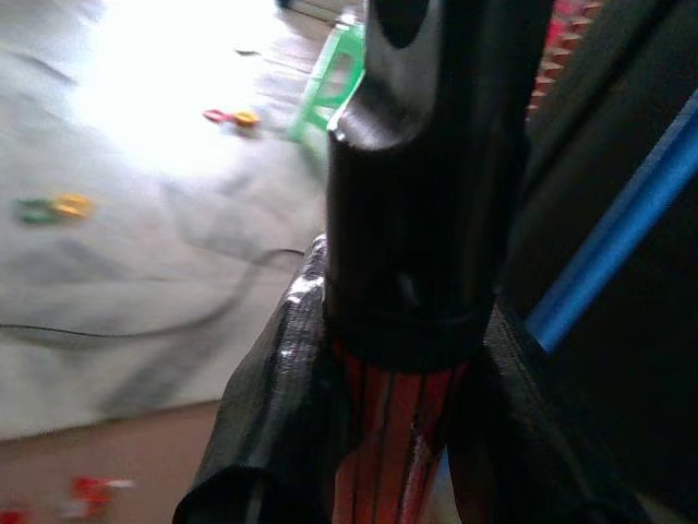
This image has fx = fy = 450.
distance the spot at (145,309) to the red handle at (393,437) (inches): 36
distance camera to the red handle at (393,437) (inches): 3
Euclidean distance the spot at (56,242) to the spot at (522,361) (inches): 42
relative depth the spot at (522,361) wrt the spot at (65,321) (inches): -30
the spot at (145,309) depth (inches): 35
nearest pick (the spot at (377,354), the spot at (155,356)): spot at (377,354)
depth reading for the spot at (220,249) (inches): 42
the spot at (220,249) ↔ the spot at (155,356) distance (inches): 12
